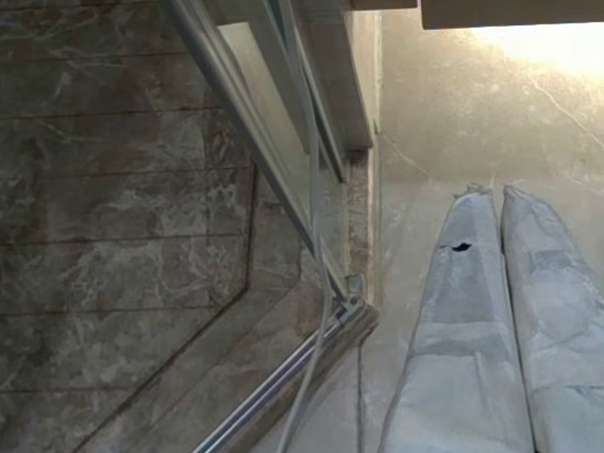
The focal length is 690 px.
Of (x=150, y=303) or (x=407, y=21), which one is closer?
(x=150, y=303)

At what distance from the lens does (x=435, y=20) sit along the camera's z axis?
59.8cm

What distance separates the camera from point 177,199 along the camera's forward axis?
29.63 inches

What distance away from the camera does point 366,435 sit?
2.098 feet

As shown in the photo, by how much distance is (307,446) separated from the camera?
64.5cm

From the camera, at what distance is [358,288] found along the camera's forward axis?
0.661 metres

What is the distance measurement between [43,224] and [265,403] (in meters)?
0.304

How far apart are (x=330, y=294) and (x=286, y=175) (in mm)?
236

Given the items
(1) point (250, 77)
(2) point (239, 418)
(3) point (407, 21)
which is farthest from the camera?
(3) point (407, 21)

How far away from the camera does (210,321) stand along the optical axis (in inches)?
27.06

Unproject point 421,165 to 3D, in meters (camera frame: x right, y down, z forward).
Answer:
(0.129, -0.067, 0.748)

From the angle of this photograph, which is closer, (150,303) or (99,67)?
(150,303)

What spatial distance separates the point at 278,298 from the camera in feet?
2.257

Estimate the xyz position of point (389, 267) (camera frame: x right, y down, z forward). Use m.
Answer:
(0.089, 0.043, 0.709)

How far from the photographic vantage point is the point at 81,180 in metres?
0.779

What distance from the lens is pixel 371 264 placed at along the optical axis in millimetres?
679

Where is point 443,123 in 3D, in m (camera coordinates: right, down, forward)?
(0.156, -0.115, 0.762)

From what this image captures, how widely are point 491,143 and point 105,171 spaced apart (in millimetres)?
413

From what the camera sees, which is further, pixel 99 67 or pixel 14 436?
pixel 99 67

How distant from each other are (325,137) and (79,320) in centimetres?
29.7

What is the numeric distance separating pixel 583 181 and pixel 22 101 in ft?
2.035

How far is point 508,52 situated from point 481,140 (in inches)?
4.76

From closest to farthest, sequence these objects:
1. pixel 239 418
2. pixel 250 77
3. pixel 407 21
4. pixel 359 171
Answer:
pixel 250 77 < pixel 239 418 < pixel 359 171 < pixel 407 21
